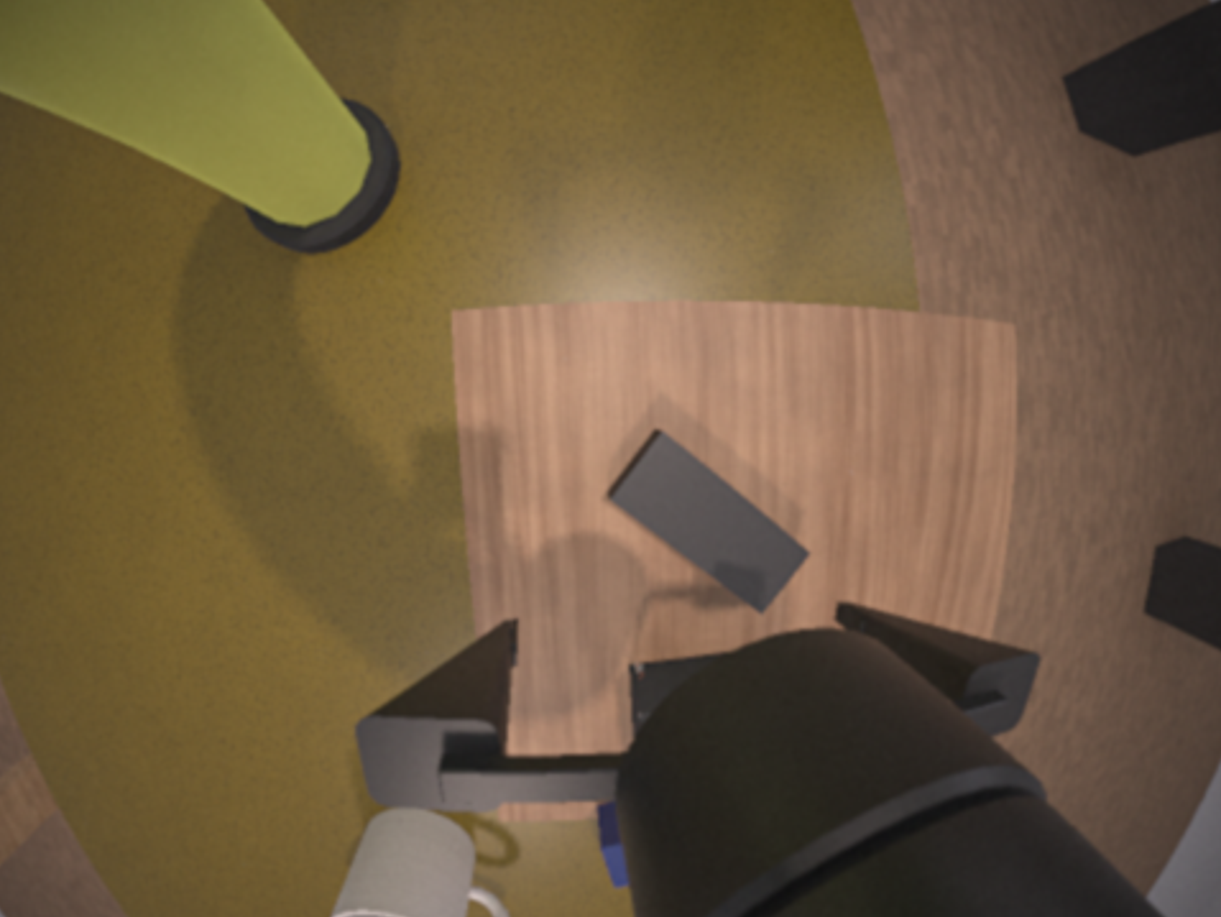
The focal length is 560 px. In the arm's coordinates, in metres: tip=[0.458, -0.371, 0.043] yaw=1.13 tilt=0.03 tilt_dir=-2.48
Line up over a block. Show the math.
Block: at (706, 519)
Where the gripper would land: (631, 521)
Error right in the image ≈ 0.035 m
Error up in the image ≈ 0.005 m
Image right, in the arm's axes = (cos(yaw), sin(yaw)) = (cos(1.13), sin(1.13)) = (0.427, 0.904)
Image up, in the arm's axes = (-sin(yaw), cos(yaw)) = (-0.904, 0.427)
Move = error right * image right + error up * image up = 0.035 * (0.427, 0.904) + 0.005 * (-0.904, 0.427) = (0.010, 0.034) m
Goal = tip + move = (0.458, -0.371) + (0.010, 0.034) = (0.468, -0.337) m
Distance to move = sqrt(0.010^2 + 0.034^2) = 0.035 m
Lined up before moving (within 0.02 m)? 0.035 >= 0.02, so no
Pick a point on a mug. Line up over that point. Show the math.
Mug: at (417, 890)
Where the gripper would land: (631, 521)
Error right in the image ≈ -0.123 m
Error up in the image ≈ -0.208 m
Image right, in the arm's axes = (cos(yaw), sin(yaw)) = (cos(1.13), sin(1.13)) = (0.427, 0.904)
Image up, in the arm's axes = (-sin(yaw), cos(yaw)) = (-0.904, 0.427)
Move = error right * image right + error up * image up = -0.123 * (0.427, 0.904) + (-0.208) * (-0.904, 0.427) = (0.136, -0.200) m
Goal = tip + move = (0.458, -0.371) + (0.136, -0.200) = (0.594, -0.571) m
Distance to move = sqrt(0.136^2 + (-0.200)^2) = 0.242 m
Lined up before moving (within 0.02 m)? 0.242 >= 0.02, so no
